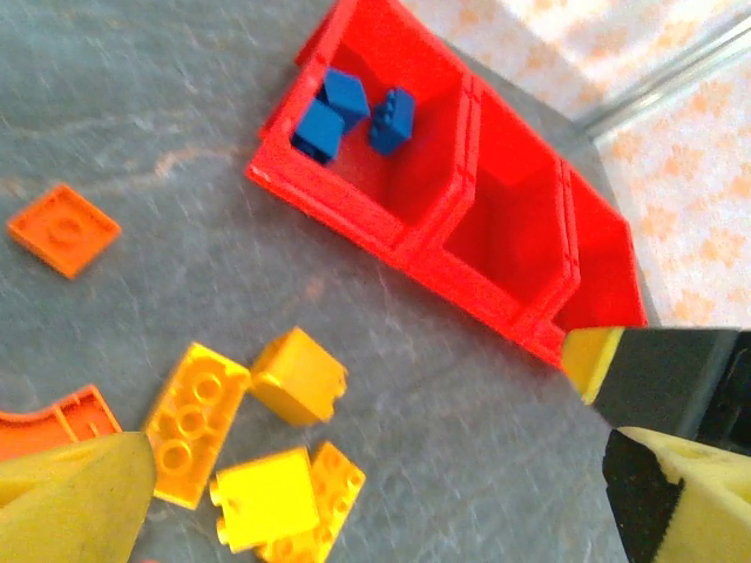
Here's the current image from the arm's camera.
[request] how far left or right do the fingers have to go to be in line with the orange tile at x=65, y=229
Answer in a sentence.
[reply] Centering the tool tip on the orange tile at x=65, y=229 calls for a sideways translation of 14.4 centimetres to the left.
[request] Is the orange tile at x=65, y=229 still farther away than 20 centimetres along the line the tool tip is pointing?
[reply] no
